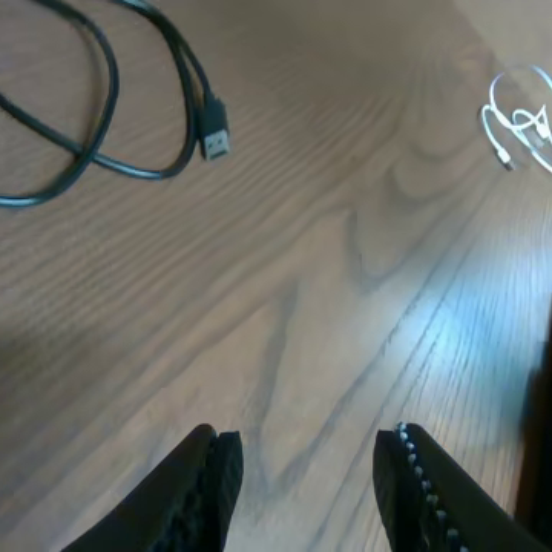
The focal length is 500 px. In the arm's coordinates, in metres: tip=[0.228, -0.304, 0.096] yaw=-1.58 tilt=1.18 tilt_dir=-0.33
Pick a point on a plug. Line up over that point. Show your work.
Plug: at (212, 120)
Where the gripper would land: (114, 524)
Offset right in the picture ≈ 0.001 m
Offset up in the picture ≈ 0.195 m
Picture right, in the arm's axes = (cos(yaw), sin(yaw)) = (cos(-1.58), sin(-1.58)) = (-0.009, -1.000)
Picture up, in the arm's axes = (-sin(yaw), cos(yaw)) = (1.000, -0.009)
Move = offset right · picture right + offset up · picture up = 0.001 · (-0.009, -1.000) + 0.195 · (1.000, -0.009) = (0.195, -0.003) m
Target = tip + move = (0.228, -0.304) + (0.195, -0.003) = (0.423, -0.307) m
Length of the move = √(0.195² + (-0.003)²) = 0.195 m
Lined up before the move (within 0.02 m)? 0.195 ≥ 0.02, so no
